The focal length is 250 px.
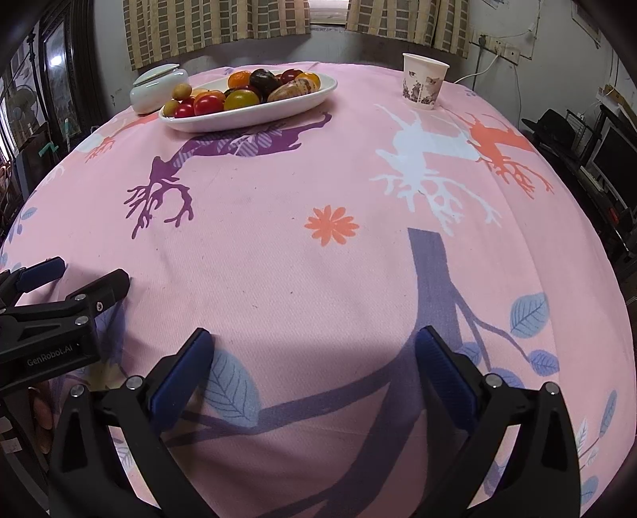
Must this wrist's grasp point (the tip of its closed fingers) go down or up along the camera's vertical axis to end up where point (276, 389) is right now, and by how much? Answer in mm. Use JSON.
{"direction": "down", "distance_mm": 21}

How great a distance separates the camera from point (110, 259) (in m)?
0.138

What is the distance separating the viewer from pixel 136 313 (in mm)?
115

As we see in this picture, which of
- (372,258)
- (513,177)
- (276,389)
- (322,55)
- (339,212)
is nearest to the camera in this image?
(276,389)

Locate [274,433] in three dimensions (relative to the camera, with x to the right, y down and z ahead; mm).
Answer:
(-17, 74, 85)

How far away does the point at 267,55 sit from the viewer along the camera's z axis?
0.775 m

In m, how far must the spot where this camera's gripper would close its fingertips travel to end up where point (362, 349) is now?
0.030

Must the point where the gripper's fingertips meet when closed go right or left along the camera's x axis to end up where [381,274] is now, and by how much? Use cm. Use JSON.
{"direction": "right", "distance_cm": 3.6}

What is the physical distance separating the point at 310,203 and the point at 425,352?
118 mm

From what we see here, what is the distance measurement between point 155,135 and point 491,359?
0.425 meters

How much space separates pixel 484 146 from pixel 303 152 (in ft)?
0.732

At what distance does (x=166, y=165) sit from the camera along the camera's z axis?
206mm

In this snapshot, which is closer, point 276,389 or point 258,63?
point 276,389

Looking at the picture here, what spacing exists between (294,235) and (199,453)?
0.132 metres

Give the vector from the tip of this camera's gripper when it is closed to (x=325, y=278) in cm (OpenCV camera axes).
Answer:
(0.4, -2.7, 0.2)

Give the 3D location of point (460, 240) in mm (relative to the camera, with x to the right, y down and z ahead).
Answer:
(99, -14, 146)

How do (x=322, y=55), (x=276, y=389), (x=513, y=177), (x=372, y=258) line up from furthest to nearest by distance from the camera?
(x=322, y=55)
(x=513, y=177)
(x=372, y=258)
(x=276, y=389)

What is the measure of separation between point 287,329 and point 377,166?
0.500 ft

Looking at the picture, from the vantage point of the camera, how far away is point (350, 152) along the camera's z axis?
20.6 cm

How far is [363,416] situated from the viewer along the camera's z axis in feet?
0.293

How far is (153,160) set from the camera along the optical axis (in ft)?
0.704

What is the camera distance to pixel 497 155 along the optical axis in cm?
21.1

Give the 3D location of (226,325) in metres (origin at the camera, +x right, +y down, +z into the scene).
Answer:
(-0.044, 0.033, 0.114)

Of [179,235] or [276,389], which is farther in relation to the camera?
[179,235]

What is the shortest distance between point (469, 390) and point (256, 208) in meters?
0.158

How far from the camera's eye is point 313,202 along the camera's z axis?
0.166 meters

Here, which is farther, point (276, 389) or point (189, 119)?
point (189, 119)
